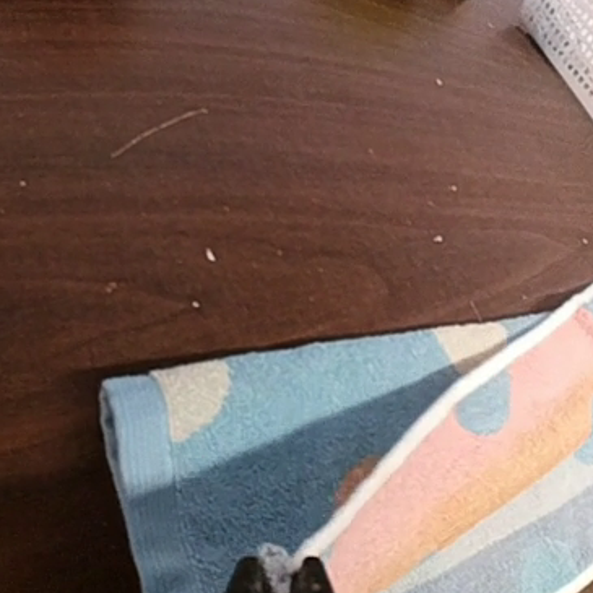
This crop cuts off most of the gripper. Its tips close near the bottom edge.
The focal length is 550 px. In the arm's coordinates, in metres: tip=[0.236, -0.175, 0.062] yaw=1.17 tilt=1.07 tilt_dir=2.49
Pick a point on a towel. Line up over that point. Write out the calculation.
Towel: pixel (467, 470)
Where the gripper would land: (201, 591)
Offset right in the image: about 0.094 m
Offset up in the image: about 0.043 m
Image right, in the arm's axes = (cos(yaw), sin(yaw)) = (cos(1.17), sin(1.17)) = (0.390, 0.921)
Image up, in the arm's axes = (-sin(yaw), cos(yaw)) = (-0.921, 0.390)
Move = offset right * image right + offset up * image up = 0.094 * (0.390, 0.921) + 0.043 * (-0.921, 0.390) = (-0.003, 0.103) m
New position = tip + move = (0.236, -0.175) + (-0.003, 0.103) = (0.233, -0.072) m
Distance to move = sqrt((-0.003)^2 + 0.103^2) = 0.103 m
Lined up before moving (within 0.02 m)? 0.103 >= 0.02, so no
